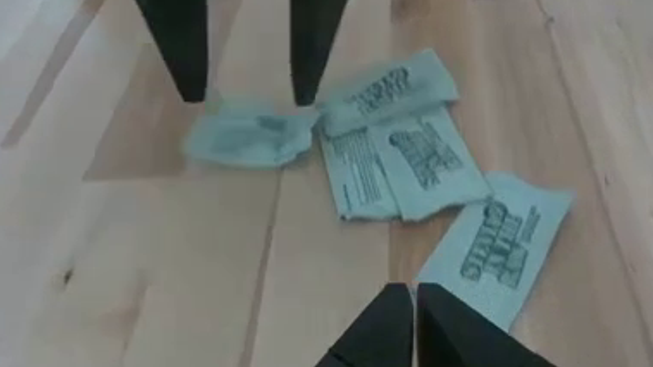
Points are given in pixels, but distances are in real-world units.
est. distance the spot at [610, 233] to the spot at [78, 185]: 20.9cm
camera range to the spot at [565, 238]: 18.5cm
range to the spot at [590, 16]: 26.6cm
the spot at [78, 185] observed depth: 24.6cm
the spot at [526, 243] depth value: 18.4cm
